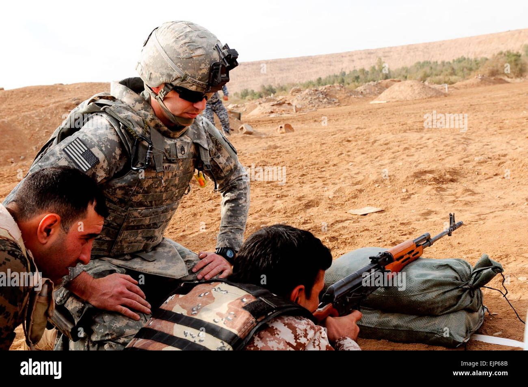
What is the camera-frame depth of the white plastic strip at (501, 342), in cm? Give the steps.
Edges: (471, 336), (523, 344)
Actual size parallel to the image plane: about 33.7 cm
Apparent size = sqrt((523 - 471)^2 + (344 - 336)^2) = 53 px
Focal length: about 490 px
Distance from the camera = focal length * actual size / apparent size = 490 * 33.7 / 53 = 311.6 cm
